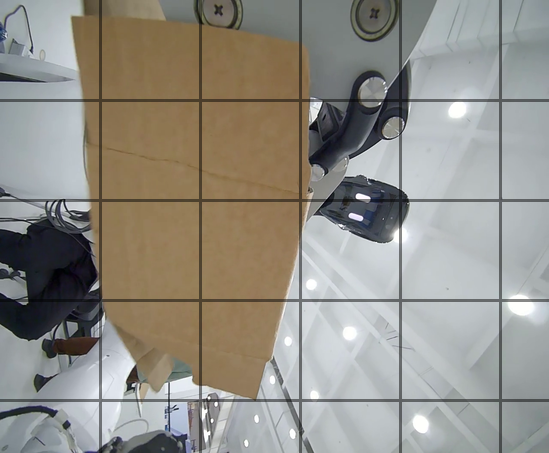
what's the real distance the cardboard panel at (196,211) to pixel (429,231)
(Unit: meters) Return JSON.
{"answer_m": 4.98}
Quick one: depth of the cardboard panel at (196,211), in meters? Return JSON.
{"answer_m": 0.06}
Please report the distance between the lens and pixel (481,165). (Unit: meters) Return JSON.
{"answer_m": 3.68}
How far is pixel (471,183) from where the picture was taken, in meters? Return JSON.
{"answer_m": 3.77}
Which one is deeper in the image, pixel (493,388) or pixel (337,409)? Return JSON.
{"answer": "pixel (337,409)"}
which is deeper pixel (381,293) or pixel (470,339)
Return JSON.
{"answer": "pixel (381,293)"}
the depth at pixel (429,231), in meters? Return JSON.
{"answer_m": 4.13}
